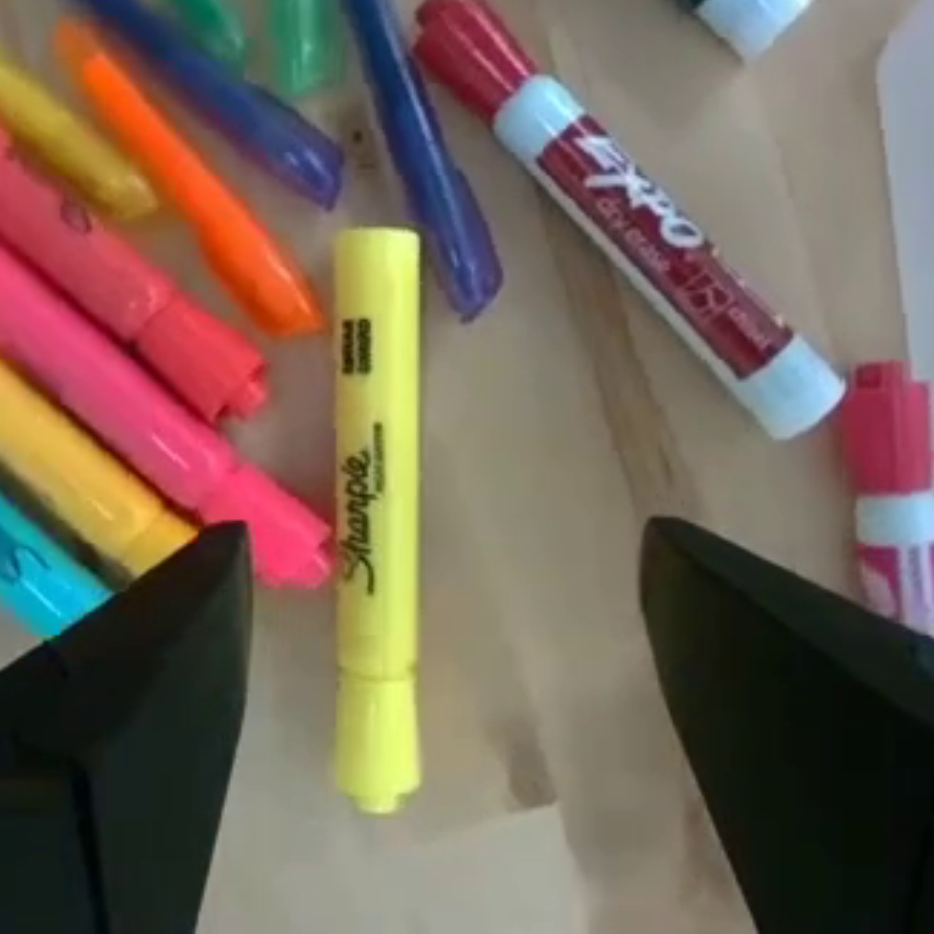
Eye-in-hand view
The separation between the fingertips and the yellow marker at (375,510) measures eight centimetres.
